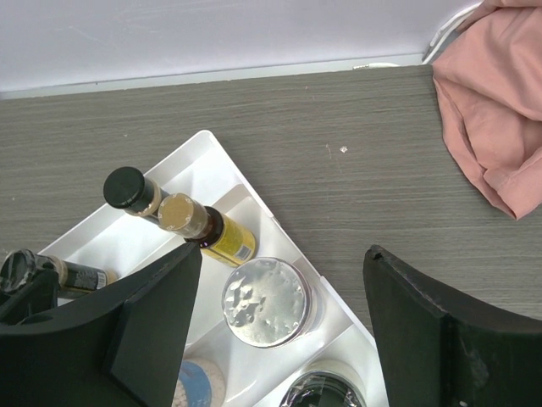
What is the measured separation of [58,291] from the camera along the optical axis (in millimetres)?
338

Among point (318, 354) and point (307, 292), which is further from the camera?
point (318, 354)

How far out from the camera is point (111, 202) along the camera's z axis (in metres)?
0.34

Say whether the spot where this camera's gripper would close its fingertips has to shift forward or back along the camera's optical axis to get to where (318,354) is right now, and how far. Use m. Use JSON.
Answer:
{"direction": "forward", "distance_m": 0.199}

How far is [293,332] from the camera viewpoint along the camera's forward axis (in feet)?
0.74

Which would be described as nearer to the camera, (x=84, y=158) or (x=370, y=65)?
(x=370, y=65)

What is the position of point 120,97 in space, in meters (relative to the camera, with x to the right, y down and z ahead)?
(-0.205, -0.144, 0.509)

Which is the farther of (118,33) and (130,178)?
(118,33)

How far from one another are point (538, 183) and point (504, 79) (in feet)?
0.34

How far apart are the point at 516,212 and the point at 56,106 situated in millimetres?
585

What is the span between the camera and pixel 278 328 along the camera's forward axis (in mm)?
228

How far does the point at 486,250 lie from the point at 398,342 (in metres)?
0.31

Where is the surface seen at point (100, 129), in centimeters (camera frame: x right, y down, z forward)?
(-22.8, -9.9, 50.1)

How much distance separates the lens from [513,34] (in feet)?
1.05

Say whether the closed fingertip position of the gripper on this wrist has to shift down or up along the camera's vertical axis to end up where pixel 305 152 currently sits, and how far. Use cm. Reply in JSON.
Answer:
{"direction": "up", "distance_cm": 7.9}

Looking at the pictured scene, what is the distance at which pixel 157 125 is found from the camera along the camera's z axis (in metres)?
0.48

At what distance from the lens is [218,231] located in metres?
0.30

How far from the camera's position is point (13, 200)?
497 millimetres

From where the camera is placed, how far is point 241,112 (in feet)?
1.51

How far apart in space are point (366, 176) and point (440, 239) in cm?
10.1

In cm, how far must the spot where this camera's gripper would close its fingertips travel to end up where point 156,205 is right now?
24.5

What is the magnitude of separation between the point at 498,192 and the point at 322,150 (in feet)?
0.61

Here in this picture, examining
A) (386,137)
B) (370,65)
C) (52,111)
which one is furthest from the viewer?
(52,111)

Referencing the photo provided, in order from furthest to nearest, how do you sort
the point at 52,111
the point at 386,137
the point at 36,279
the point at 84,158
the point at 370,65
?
the point at 52,111, the point at 84,158, the point at 370,65, the point at 386,137, the point at 36,279

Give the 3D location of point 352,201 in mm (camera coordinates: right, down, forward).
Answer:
(90, -2, 397)

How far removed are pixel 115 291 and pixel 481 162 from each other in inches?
15.22

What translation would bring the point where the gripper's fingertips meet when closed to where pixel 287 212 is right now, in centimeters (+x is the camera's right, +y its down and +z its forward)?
(1.6, -1.0, 26.1)
